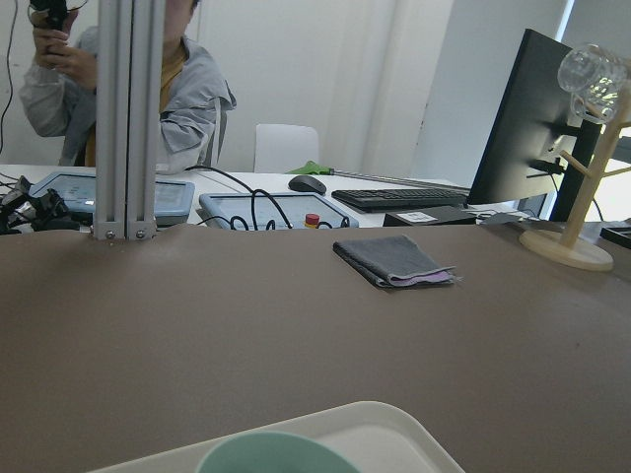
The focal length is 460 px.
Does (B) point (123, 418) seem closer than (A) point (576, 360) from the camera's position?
Yes

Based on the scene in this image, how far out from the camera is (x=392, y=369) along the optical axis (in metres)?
0.395

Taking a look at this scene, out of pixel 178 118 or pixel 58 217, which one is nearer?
pixel 58 217

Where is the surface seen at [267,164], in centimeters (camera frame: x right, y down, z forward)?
(-21.3, -33.2, 202.5)

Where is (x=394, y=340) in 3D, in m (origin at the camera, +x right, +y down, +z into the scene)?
(0.075, 0.097, 0.437)

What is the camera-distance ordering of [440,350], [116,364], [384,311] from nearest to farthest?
1. [116,364]
2. [440,350]
3. [384,311]

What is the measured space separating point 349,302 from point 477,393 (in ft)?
0.528

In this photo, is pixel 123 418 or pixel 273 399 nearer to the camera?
pixel 123 418

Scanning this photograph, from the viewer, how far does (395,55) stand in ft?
7.379

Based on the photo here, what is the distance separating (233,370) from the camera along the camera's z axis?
0.360 meters

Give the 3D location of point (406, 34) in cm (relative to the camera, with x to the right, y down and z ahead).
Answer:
(43.4, -97.8, 219.3)

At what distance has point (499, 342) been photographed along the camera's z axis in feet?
1.523

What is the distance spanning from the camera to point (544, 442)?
1.112 ft

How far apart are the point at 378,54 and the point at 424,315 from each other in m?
2.140

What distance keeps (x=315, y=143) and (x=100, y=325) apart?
1.837 m

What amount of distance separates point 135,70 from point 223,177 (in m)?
0.748

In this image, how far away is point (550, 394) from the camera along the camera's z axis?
1.299 ft

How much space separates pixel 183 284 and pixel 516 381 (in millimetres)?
330

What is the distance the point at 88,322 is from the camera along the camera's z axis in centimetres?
38.7

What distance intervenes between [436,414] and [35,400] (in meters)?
0.281

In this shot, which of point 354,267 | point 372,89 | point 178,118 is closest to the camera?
point 354,267

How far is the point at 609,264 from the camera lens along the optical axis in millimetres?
733

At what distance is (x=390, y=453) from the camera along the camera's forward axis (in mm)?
304
